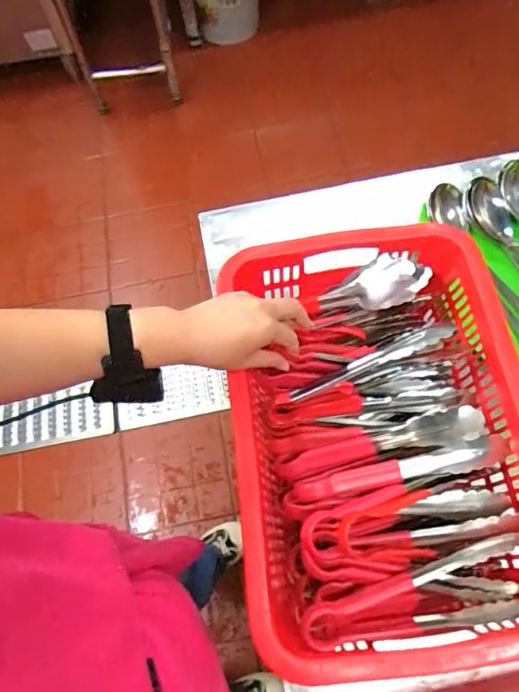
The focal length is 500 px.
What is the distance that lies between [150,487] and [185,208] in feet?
3.344

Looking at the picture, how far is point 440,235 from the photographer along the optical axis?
608mm

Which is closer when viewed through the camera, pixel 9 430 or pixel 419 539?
pixel 419 539

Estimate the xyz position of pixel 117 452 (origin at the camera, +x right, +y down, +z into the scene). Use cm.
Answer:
(-41.5, 31.3, 146.8)

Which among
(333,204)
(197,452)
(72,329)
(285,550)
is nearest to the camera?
(72,329)

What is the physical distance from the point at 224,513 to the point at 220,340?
993 mm

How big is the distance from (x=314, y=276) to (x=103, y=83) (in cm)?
185.6

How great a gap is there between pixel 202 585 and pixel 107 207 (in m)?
1.343

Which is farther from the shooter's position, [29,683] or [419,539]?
[419,539]

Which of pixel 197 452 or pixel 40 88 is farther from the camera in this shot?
pixel 40 88

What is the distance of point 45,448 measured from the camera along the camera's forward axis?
4.838 ft

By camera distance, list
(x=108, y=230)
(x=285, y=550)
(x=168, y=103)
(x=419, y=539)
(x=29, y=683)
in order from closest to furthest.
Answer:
(x=29, y=683), (x=419, y=539), (x=285, y=550), (x=108, y=230), (x=168, y=103)

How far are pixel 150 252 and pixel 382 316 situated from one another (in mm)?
1336

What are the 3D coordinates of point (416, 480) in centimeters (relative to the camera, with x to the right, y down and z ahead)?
(16.5, 14.0, 52.6)

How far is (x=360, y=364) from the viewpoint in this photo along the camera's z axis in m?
0.558

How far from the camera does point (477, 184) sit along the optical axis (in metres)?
0.752

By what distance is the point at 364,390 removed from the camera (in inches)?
23.62

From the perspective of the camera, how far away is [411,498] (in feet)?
1.661

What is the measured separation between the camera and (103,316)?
1.489 feet

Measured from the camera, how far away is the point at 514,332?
0.685m

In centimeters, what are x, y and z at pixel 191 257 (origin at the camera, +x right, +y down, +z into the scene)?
(-24.8, -32.3, 182.9)

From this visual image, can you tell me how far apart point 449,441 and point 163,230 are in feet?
5.031

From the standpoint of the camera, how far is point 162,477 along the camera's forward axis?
141.5 centimetres
